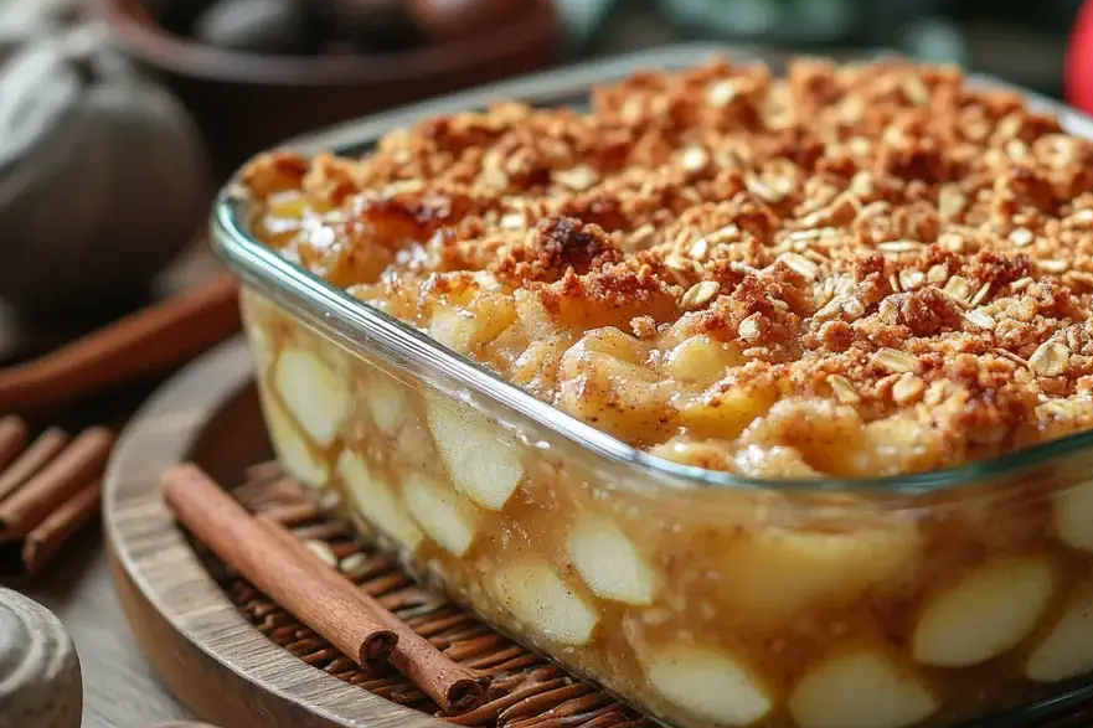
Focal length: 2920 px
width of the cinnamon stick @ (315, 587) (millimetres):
12
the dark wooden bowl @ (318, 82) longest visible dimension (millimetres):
111
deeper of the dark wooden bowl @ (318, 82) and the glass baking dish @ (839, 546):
dark wooden bowl
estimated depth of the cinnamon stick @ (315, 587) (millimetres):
541
